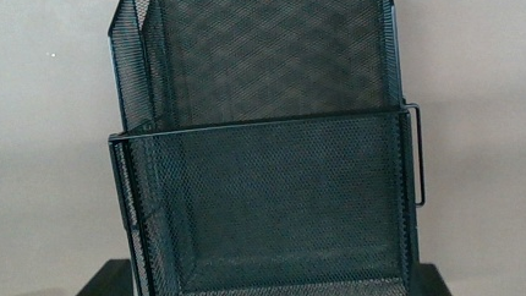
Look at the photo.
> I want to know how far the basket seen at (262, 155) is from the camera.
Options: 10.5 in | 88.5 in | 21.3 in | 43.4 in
21.3 in
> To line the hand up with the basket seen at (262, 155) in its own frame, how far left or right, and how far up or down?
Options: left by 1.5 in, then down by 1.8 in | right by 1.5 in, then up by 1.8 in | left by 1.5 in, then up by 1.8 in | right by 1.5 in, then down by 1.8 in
left by 1.5 in, then down by 1.8 in
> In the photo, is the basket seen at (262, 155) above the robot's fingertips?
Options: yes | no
yes
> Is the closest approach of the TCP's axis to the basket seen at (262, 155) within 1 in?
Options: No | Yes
No
